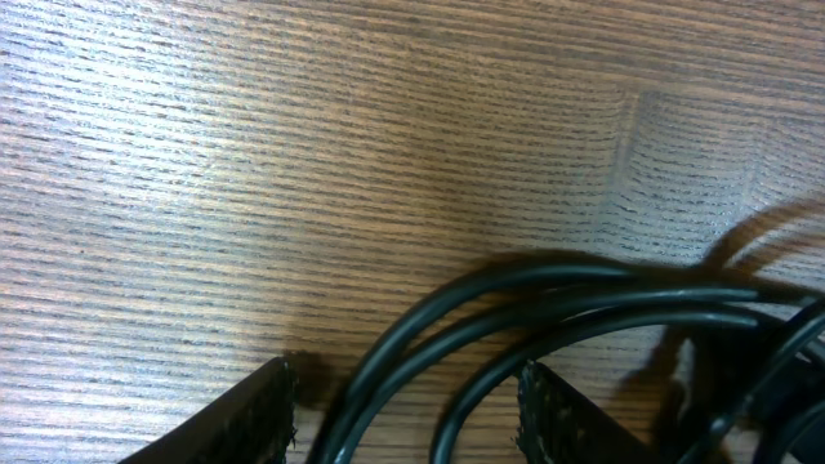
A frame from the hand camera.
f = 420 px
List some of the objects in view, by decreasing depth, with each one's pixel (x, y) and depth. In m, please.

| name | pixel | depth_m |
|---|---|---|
| black cable | [784, 343] | 0.105 |
| black cable | [585, 326] | 0.102 |
| black cable | [561, 304] | 0.100 |
| black cable | [387, 348] | 0.099 |

